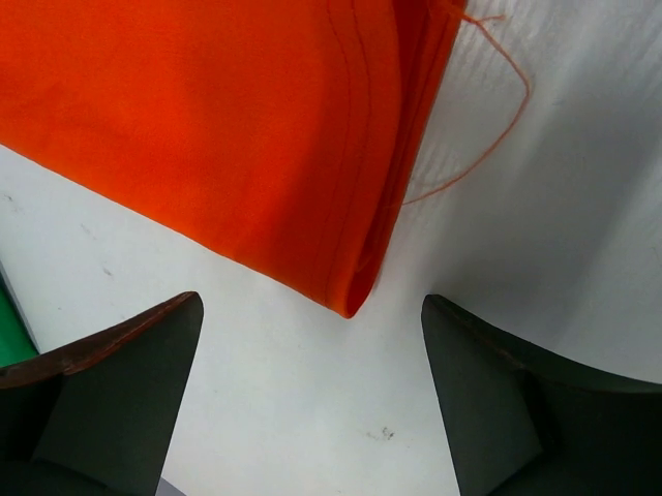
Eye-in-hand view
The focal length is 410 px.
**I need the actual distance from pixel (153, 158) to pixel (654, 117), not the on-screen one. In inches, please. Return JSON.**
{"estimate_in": 6.6}

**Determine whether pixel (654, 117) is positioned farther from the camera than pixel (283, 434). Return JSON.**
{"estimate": false}

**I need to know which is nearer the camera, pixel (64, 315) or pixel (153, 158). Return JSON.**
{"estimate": "pixel (153, 158)"}

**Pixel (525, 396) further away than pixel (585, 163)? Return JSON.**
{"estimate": false}

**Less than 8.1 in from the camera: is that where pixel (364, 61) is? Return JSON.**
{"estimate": true}

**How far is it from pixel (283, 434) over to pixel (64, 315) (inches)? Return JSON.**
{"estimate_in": 8.1}

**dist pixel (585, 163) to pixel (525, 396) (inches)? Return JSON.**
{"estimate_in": 2.6}

